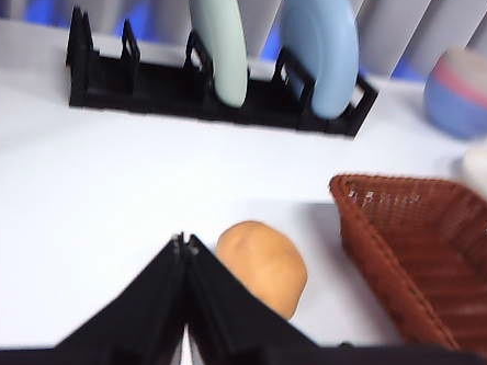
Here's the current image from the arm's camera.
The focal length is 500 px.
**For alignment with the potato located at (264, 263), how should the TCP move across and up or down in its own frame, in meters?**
0.058 m to the right / 0.132 m down.

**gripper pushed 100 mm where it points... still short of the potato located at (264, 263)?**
Yep.

